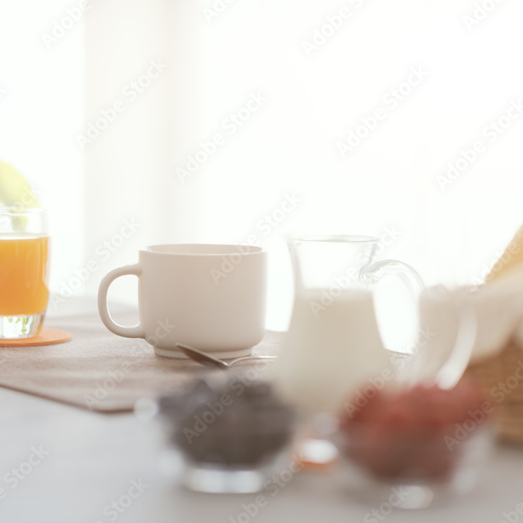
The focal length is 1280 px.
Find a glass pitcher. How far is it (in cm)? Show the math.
Pixel: (335, 321)
Endpoints: (314, 413), (355, 236)
Span in pixels = √((355 - 314)² + (413 - 236)²) = 182 px
Actual span ≈ 12.1 cm
Distance = focal length × actual span / span in pixels = 1280 × 12.1 / 182 = 85.1 cm
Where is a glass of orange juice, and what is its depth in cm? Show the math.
Pixel: (7, 270)
Endpoints: (4, 207), (10, 337)
Span in pixels = √((10 - 4)² + (337 - 207)²) = 130 px
Actual span ≈ 11.5 cm
Distance = focal length × actual span / span in pixels = 1280 × 11.5 / 130 = 113.2 cm
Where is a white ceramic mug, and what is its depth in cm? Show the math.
Pixel: (195, 299)
Endpoints: (99, 299), (264, 297)
Span in pixels = √((264 - 99)² + (299 - 297)²) = 165 px
Actual span ≈ 13.3 cm
Distance = focal length × actual span / span in pixels = 1280 × 13.3 / 165 = 103.2 cm
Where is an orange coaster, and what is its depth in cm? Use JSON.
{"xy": [31, 341], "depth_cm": 110.5}
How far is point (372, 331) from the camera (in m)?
0.849
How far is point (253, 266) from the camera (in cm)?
104.2
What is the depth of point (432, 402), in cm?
71.1
